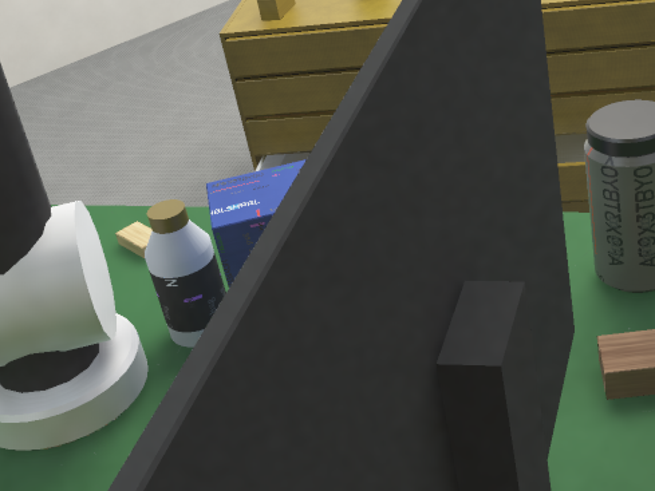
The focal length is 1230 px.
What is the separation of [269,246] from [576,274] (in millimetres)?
693

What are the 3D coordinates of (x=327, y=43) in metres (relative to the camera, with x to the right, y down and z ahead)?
(0.000, -0.366, 2.238)

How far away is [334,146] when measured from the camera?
0.364 m

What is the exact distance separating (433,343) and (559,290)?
0.959 ft

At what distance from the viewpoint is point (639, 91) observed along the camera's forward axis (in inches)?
85.17

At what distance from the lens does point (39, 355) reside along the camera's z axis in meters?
0.913

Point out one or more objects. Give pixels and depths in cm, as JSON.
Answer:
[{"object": "jar", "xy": [635, 195], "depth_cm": 89.2}, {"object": "bottle", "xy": [182, 270], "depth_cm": 96.2}, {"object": "block", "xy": [635, 364], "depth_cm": 83.6}]

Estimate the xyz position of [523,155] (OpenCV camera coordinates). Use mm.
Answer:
(101, -46, 632)

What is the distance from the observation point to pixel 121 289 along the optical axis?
109.7 centimetres

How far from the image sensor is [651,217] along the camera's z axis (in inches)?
35.49

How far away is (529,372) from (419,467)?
8.4cm

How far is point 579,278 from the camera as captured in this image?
976mm

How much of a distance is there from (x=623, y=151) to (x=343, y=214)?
55.3 centimetres

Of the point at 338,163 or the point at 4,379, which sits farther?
the point at 4,379

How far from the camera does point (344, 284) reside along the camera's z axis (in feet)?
1.215

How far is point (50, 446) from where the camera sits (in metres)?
0.919
